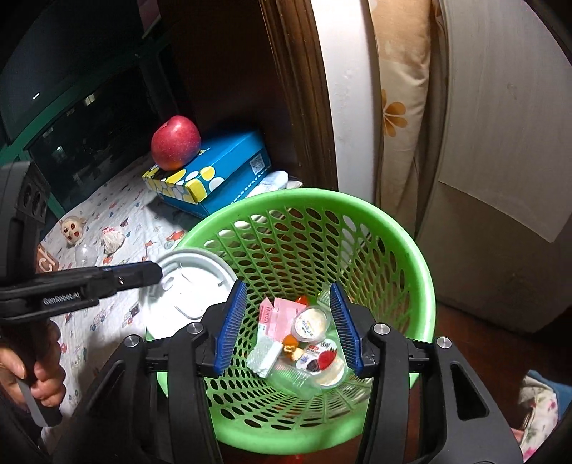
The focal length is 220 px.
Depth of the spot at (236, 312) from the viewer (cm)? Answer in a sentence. The range from the camera to the spot at (236, 312) is 9.1 cm.
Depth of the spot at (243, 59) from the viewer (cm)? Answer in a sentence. The range from the camera to the spot at (243, 59) is 24.7 cm.
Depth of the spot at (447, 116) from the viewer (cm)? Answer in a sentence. The range from the camera to the spot at (447, 116) is 29.9 cm.
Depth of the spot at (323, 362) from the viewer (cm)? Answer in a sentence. The range from the camera to the spot at (323, 362) is 29.0 cm.
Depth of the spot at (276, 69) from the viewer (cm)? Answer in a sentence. The range from the camera to the spot at (276, 69) is 23.5 cm.
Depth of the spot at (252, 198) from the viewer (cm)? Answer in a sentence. The range from the camera to the spot at (252, 198) is 26.8 cm.
